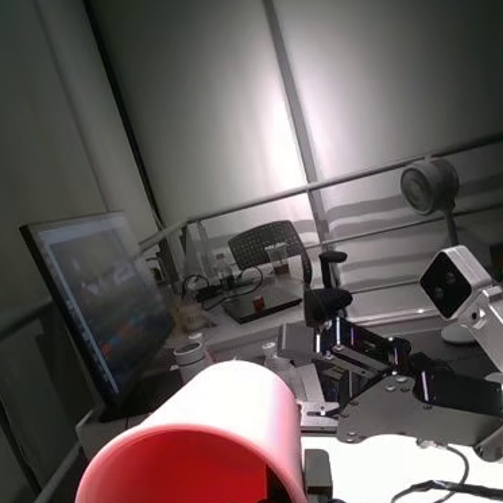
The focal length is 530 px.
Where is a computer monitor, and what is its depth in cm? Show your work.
Location: (92, 266)
Opposite edges: (71, 220), (143, 370)
Apparent size = √((143 - 71)² + (370 - 220)²) = 166 px
Physical size ≈ 35.4 cm
Distance from the camera = focal length × physical size / apparent size = 530 × 35.4 / 166 = 113.0 cm
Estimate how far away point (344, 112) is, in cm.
294.9
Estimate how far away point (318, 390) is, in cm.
129.6
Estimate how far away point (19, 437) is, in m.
1.332
